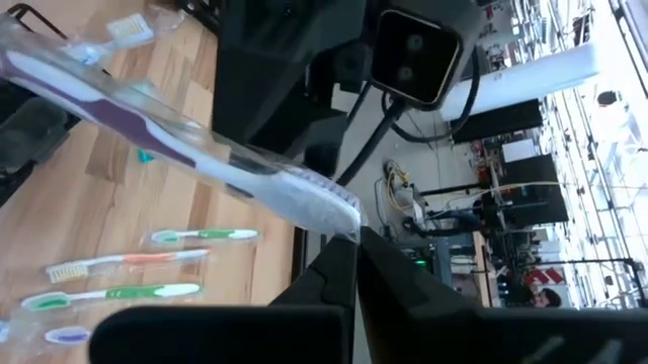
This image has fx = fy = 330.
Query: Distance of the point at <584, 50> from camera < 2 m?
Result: Nope.
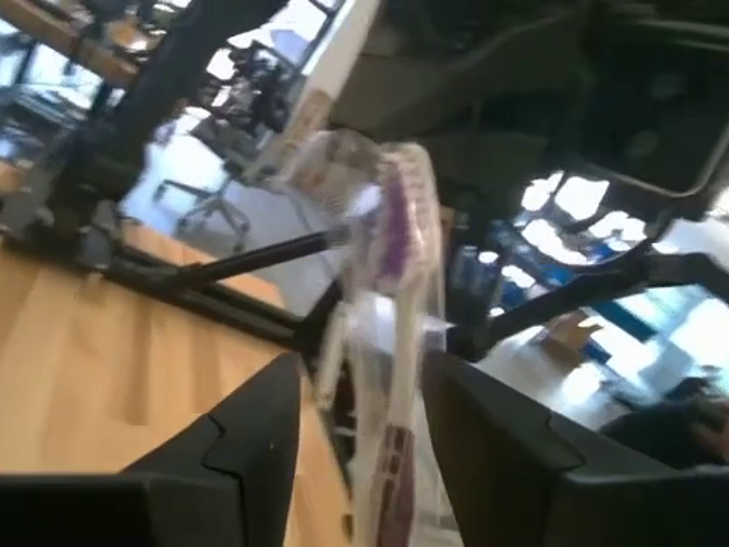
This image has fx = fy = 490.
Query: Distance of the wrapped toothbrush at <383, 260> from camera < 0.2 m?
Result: Yep.
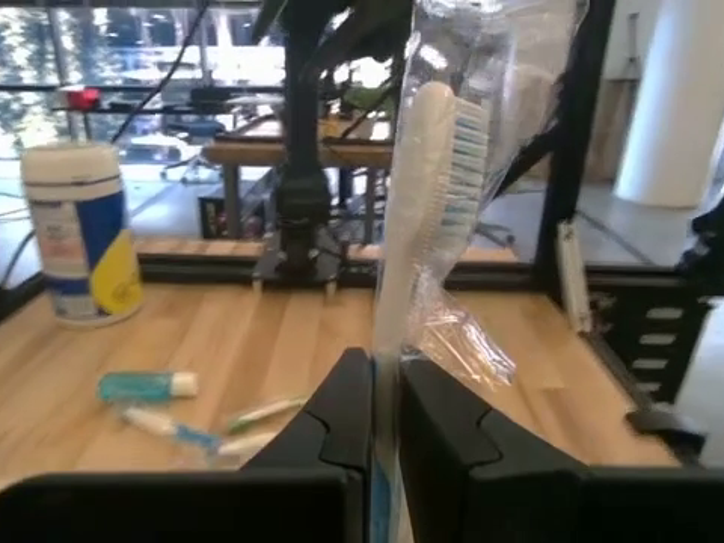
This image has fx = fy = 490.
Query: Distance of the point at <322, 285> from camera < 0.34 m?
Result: Nope.
